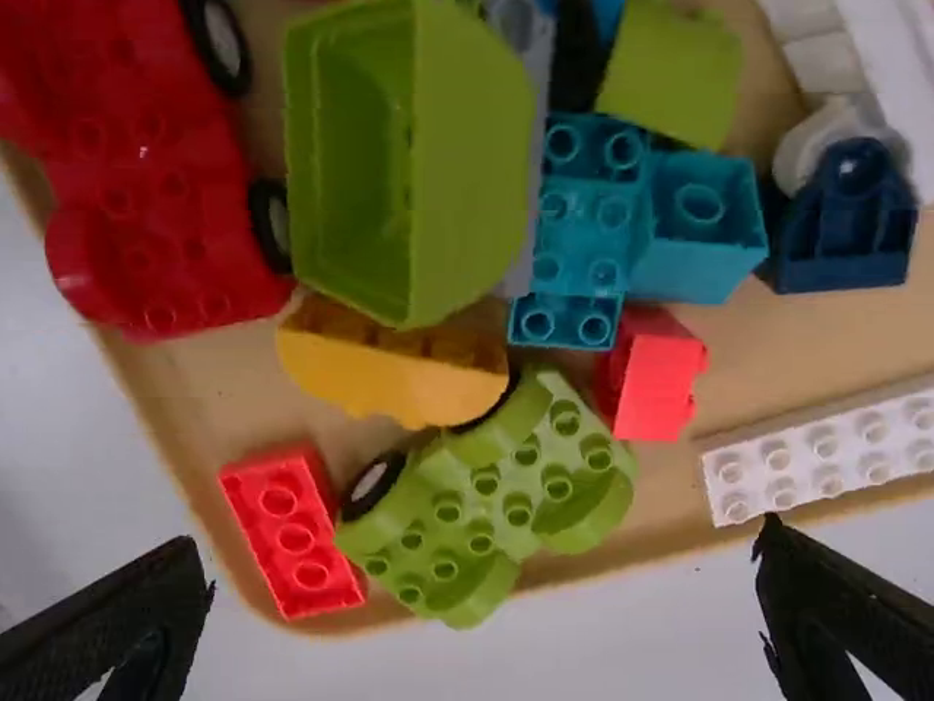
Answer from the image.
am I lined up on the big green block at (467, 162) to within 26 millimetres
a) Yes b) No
b)

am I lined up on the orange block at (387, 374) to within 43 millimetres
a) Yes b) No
a)

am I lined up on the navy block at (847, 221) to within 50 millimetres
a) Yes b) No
b)

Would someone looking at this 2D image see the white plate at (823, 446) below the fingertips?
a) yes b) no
b)

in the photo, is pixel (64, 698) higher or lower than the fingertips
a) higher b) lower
b)

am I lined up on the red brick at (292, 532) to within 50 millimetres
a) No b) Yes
a)

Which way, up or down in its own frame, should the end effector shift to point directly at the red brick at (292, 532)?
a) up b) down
b)

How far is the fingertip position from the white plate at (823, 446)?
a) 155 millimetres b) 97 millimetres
a)

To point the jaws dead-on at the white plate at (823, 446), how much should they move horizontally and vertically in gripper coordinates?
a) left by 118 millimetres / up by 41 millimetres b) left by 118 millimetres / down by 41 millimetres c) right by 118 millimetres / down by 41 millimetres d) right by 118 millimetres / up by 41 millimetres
c)

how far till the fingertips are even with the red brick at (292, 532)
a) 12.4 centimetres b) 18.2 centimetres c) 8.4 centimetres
c)

